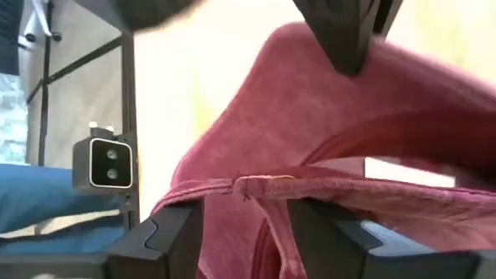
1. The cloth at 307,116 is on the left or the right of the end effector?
right
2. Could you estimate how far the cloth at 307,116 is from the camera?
164 millimetres
